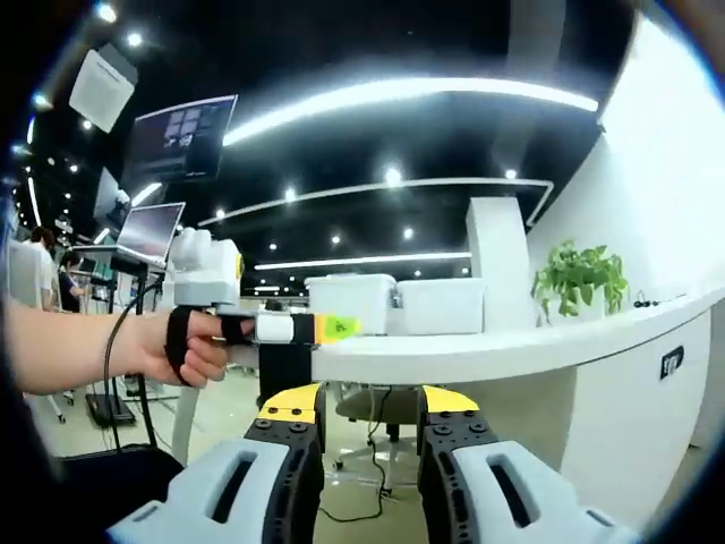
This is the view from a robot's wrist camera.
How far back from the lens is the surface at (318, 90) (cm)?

187.1 cm

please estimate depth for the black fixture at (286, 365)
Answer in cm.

18.5 cm

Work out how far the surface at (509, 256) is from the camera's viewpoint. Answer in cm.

293.9 cm

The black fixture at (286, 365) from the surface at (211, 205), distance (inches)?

178.2 in

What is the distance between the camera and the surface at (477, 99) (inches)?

74.3 in

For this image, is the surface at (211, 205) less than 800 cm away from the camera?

Yes

